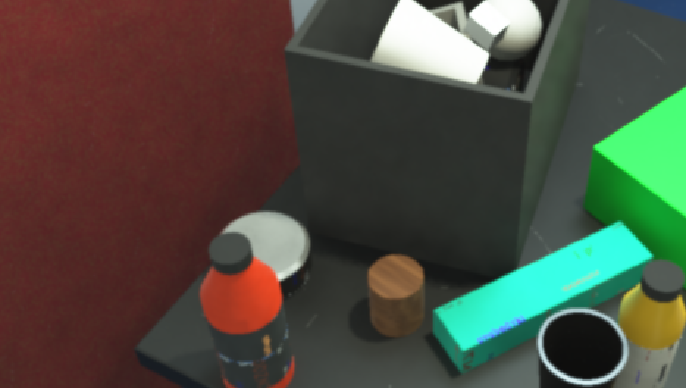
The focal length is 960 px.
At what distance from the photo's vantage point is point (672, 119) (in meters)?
0.88

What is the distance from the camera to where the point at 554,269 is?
827 millimetres

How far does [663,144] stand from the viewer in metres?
0.85

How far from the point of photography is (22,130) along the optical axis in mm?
1117

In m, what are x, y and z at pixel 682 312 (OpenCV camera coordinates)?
(0.253, 0.089, 0.695)

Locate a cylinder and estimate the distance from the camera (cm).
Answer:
(395, 296), 79.4 cm

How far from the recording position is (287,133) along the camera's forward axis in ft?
5.38

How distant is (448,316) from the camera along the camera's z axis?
0.80 m

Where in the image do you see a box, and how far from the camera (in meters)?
(539, 296), 0.809 meters

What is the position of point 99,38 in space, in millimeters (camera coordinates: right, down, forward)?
(-285, -183, 1166)

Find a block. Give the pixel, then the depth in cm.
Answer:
[486, 27], 85.0 cm

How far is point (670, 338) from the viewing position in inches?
27.40

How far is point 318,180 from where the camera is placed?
2.826 ft
